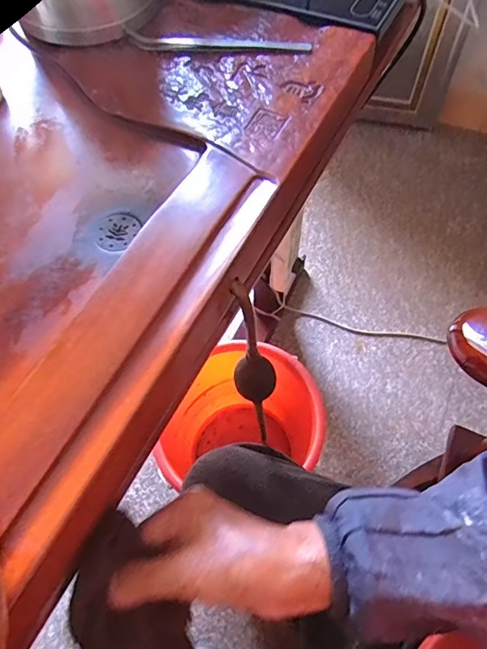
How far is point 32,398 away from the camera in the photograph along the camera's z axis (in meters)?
0.273

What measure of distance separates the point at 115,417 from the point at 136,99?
292 mm

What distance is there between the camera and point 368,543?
25.6 centimetres

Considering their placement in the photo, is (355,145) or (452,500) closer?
(452,500)

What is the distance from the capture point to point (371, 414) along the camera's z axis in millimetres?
1063

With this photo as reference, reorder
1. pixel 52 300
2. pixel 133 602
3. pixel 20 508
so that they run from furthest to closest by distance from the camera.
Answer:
pixel 52 300
pixel 133 602
pixel 20 508

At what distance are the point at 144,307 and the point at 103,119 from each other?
20.2cm

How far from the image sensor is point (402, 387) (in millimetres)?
1088

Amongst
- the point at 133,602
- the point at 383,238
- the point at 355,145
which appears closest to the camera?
the point at 133,602

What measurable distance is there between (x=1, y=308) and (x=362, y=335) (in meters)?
0.973

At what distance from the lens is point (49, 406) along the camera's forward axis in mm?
269

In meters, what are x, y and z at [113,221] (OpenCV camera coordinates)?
(-0.099, -0.079, 0.350)

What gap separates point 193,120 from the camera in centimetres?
38.7

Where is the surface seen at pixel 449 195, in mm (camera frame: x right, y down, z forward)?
(629, -396, 1394)

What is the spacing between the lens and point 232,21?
0.459 m

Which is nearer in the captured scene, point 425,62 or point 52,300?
point 52,300

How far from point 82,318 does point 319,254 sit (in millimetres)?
1070

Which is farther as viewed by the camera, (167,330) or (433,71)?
(433,71)

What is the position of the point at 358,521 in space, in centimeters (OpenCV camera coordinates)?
(6.7, 11.4, 26.4)

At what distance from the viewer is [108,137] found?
0.388m

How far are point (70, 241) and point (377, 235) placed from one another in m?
1.161

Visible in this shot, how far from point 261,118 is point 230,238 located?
0.132m

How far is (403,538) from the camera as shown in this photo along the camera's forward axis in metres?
0.263
